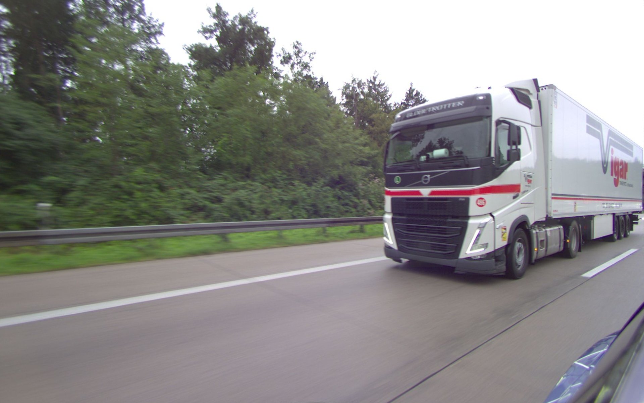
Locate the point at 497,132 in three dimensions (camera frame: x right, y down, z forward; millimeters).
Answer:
(3215, -1108, 5934)

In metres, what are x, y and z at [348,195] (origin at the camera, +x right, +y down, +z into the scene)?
(1.74, -0.09, 19.01)

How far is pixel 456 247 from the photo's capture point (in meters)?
6.19

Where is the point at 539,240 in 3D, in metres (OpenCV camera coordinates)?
(4.73, 0.88, 7.09)

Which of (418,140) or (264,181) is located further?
(264,181)

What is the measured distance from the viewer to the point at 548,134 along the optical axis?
7584mm

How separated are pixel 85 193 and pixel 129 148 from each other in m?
4.20

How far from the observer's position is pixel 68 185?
40.4ft

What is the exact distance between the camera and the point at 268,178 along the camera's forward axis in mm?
18327

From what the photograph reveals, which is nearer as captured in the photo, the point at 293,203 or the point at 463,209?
the point at 463,209

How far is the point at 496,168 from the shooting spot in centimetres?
583

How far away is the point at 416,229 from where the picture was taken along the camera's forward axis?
22.9 feet

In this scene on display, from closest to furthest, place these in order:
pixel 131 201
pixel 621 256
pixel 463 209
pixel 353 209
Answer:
pixel 463 209 → pixel 621 256 → pixel 131 201 → pixel 353 209

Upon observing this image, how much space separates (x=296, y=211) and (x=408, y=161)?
9.20m

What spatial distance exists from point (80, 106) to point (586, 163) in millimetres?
18120

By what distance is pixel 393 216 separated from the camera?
7415 mm

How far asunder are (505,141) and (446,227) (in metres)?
2.02

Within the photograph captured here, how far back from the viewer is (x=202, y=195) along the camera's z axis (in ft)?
44.9

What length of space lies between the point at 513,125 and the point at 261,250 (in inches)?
266

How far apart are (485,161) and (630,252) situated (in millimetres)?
7310

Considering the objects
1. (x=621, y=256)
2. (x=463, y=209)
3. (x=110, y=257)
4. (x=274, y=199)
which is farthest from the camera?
(x=274, y=199)

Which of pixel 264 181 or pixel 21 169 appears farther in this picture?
pixel 264 181

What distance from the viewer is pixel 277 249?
9.61 m
